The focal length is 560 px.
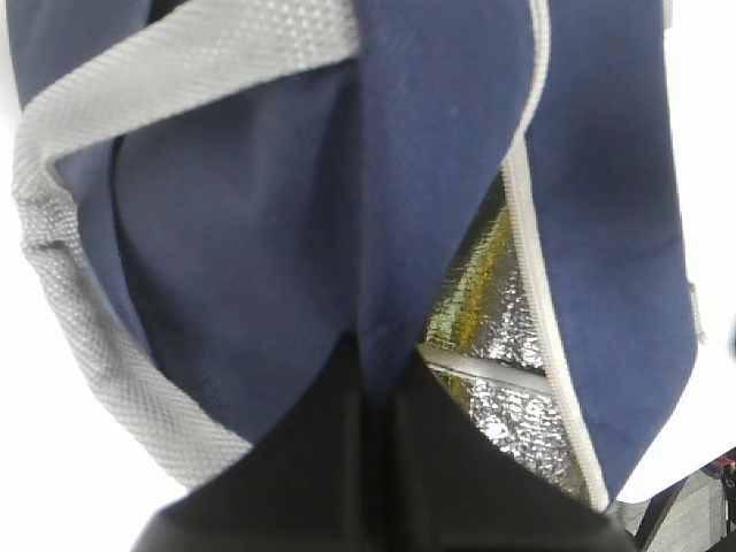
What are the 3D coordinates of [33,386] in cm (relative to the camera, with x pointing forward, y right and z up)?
(24.0, -14.1, -5.5)

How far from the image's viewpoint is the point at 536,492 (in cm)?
6.4

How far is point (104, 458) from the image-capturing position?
0.257 metres

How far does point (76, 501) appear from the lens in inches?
10.09

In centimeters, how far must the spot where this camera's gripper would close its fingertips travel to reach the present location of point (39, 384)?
18.7

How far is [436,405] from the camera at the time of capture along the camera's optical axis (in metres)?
0.088

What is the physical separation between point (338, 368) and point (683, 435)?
0.395 metres

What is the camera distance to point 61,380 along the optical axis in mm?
244

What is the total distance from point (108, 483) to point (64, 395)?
48 mm

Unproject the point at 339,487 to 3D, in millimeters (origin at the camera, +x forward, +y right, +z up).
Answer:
(64, -3, -26)

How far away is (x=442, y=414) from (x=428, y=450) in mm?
11

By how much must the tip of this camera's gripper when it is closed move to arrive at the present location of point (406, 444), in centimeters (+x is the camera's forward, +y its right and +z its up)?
(-4.3, 0.3, 1.0)

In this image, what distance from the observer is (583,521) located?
57 mm

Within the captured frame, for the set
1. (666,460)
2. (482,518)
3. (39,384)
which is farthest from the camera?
(666,460)

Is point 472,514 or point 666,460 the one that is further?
point 666,460

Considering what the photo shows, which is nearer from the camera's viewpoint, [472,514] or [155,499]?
[472,514]

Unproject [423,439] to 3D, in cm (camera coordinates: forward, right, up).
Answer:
(7.7, 0.8, -2.5)

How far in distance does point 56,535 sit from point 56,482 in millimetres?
26

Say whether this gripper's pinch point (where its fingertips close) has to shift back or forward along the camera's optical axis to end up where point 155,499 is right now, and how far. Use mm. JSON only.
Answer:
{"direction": "forward", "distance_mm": 149}

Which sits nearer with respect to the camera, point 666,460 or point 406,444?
point 406,444

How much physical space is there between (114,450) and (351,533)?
24.2 cm

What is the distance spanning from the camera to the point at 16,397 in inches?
9.40

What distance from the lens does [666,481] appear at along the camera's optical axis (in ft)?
1.339

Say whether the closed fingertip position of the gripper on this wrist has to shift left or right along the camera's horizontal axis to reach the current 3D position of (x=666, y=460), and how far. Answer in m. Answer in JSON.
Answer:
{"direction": "right", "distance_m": 0.208}

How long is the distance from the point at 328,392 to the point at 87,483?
22.0cm

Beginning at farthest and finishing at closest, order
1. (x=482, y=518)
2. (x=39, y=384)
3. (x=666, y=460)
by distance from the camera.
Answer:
(x=666, y=460) → (x=39, y=384) → (x=482, y=518)

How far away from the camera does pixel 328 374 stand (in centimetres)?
9.6
